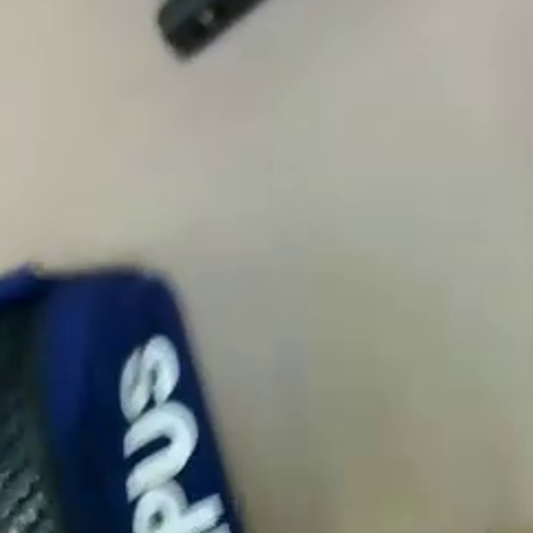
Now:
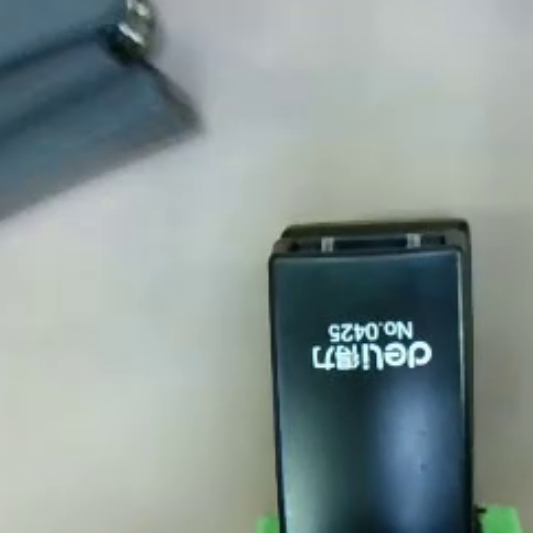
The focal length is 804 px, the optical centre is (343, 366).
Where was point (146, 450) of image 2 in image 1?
[453, 46]
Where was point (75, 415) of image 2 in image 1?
[407, 37]
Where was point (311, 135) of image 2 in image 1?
out of view
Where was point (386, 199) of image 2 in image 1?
out of view
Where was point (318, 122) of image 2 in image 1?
out of view
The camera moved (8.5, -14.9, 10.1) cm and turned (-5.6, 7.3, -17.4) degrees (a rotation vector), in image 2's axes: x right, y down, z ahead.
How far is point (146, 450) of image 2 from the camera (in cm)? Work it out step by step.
In image 1: (453, 46)
Lens distortion: too large to triangulate
Depth: about 16.7 cm
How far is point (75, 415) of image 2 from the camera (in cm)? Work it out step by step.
In image 1: (407, 37)
Lens distortion: too large to triangulate
Depth: about 16.4 cm
